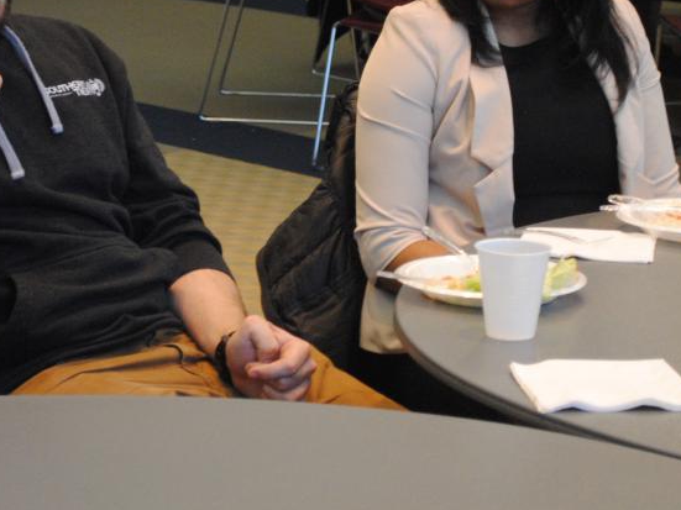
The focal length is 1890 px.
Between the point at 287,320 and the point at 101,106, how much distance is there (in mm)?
463

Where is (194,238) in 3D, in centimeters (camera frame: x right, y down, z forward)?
(-20, -2, 257)

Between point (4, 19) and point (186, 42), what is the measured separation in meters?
5.45

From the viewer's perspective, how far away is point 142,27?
26.8ft

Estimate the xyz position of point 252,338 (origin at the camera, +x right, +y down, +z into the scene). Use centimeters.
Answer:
(-10, 10, 225)

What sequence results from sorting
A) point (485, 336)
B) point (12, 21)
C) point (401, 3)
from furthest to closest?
point (401, 3), point (12, 21), point (485, 336)

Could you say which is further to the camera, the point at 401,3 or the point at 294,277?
the point at 401,3

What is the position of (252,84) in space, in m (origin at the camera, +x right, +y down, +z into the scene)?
(-0.33, -0.64, 7.10)

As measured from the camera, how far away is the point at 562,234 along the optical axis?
2.46 m

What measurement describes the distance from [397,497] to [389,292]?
3.71 feet

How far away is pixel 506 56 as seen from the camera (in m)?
2.93

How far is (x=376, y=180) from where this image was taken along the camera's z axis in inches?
109

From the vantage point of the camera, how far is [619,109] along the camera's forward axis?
2.90 meters

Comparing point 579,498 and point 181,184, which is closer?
point 579,498

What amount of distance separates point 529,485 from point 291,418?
26 centimetres

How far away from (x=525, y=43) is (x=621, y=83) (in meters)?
0.16

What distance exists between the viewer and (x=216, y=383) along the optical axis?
236 centimetres

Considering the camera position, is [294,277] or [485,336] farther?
[294,277]

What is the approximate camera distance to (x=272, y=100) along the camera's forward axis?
271 inches

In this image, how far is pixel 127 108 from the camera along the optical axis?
102 inches

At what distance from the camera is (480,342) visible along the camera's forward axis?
2066mm

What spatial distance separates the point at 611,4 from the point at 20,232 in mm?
1084

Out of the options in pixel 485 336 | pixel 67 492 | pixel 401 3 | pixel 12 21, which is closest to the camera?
pixel 67 492
